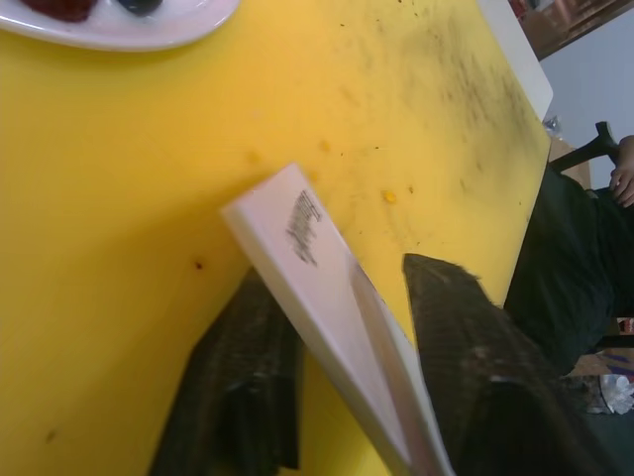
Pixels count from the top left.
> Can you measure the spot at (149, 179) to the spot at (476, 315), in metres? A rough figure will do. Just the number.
0.07
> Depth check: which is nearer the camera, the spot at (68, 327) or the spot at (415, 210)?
spot at (68, 327)
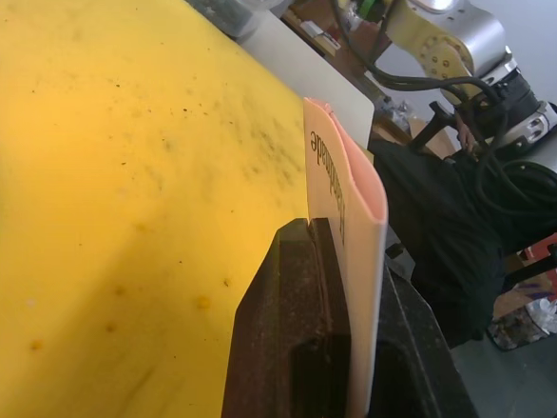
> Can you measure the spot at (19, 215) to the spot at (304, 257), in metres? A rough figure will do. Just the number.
0.12
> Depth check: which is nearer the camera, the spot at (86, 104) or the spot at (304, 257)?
spot at (304, 257)
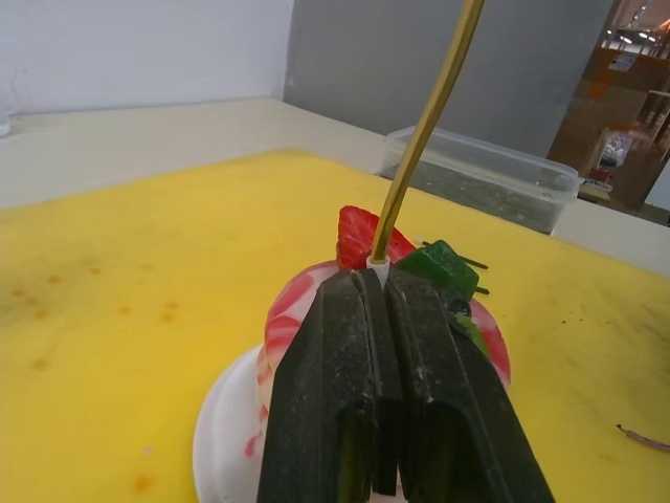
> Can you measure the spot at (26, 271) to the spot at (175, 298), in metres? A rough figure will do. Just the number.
0.08
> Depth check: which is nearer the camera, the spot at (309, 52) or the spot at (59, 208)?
spot at (59, 208)
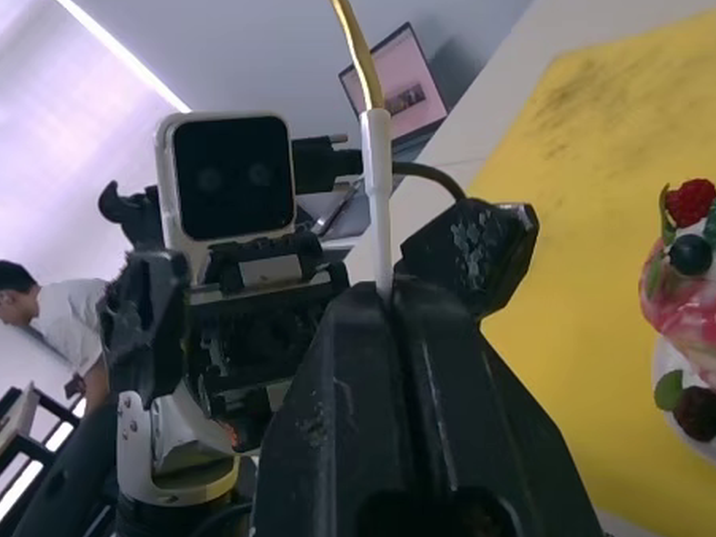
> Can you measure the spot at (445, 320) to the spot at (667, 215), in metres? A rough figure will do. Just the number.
0.19
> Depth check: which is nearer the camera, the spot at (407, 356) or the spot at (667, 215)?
spot at (407, 356)
